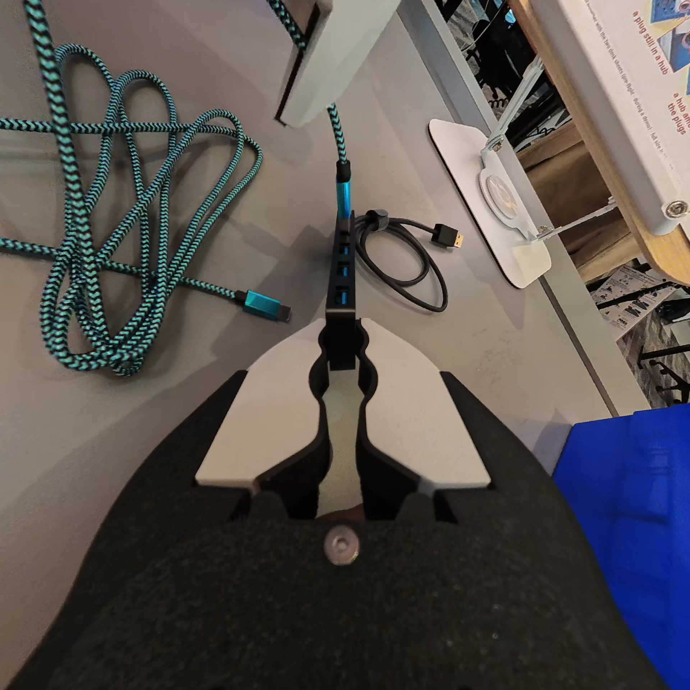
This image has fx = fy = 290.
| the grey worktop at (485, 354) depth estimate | 10.2 in |
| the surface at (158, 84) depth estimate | 6.1 in |
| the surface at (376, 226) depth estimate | 8.3 in |
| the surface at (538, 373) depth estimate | 12.1 in |
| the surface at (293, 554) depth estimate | 1.9 in |
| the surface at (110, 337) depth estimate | 4.1 in |
